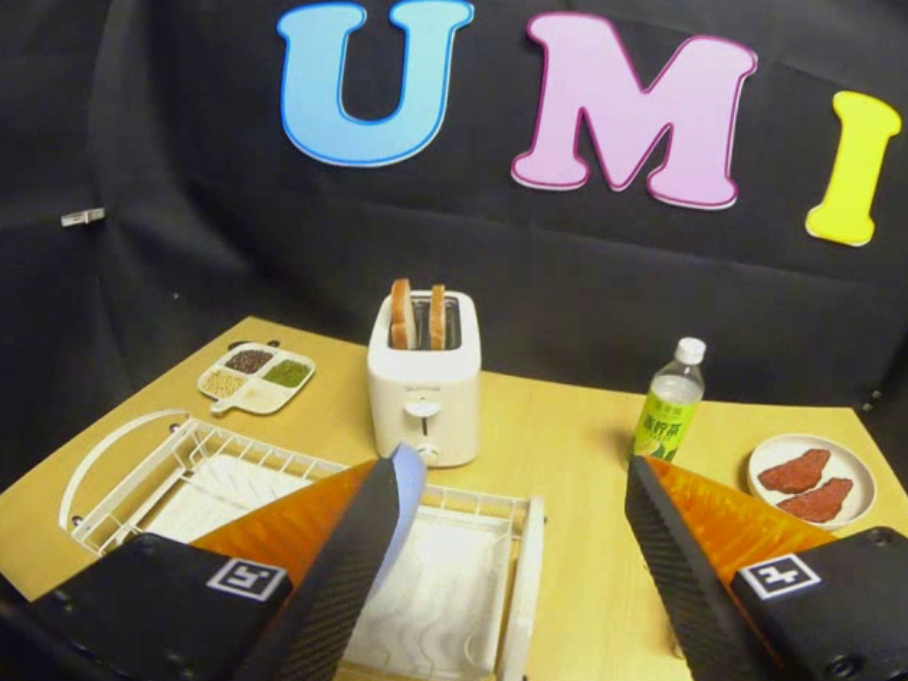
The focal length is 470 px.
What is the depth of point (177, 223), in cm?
74.3
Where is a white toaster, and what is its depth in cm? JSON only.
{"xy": [423, 380], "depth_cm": 44.9}
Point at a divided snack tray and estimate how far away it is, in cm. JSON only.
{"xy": [256, 373], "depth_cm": 59.6}
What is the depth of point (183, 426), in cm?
39.0
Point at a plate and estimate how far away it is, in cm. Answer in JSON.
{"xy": [787, 445], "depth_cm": 54.3}
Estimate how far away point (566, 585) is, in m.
0.361
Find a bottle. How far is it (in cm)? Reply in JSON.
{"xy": [678, 385], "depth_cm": 46.8}
